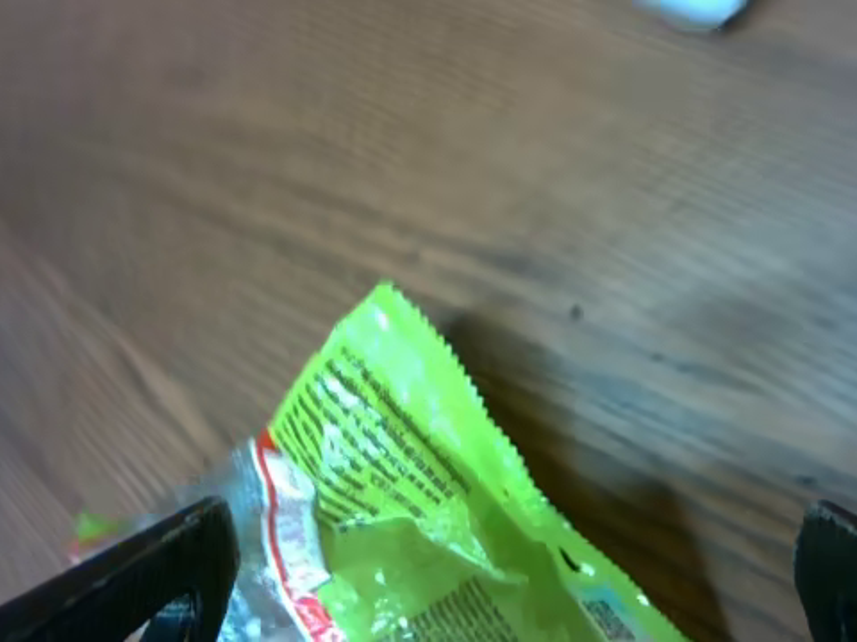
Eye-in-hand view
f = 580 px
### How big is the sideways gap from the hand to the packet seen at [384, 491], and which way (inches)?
1.4 in left or so.

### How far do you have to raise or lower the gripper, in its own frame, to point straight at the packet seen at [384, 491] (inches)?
You'd move 1.5 in down.

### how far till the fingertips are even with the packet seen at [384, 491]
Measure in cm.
5.4 cm in the pointing direction.

